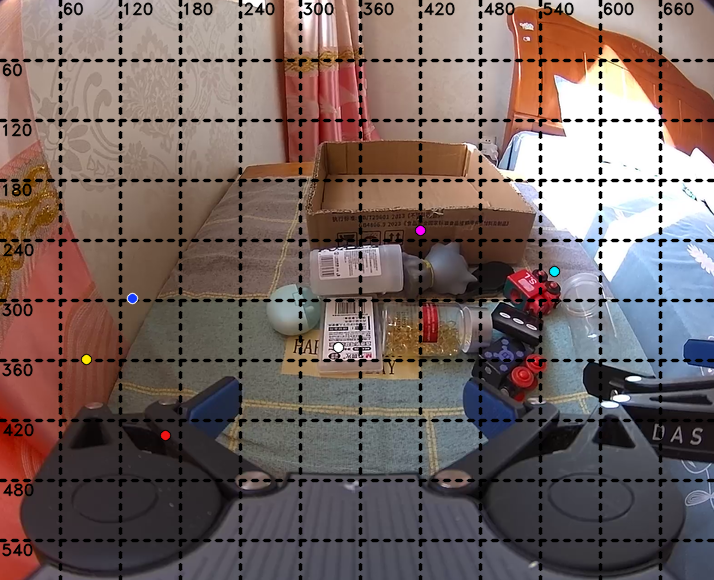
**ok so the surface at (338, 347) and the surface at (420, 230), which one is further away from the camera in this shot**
the surface at (420, 230)

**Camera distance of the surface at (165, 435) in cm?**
about 7.2 cm

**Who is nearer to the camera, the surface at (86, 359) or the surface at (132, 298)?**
the surface at (86, 359)

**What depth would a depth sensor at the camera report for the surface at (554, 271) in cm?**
about 38.6 cm

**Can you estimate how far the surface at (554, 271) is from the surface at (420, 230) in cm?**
about 19.4 cm

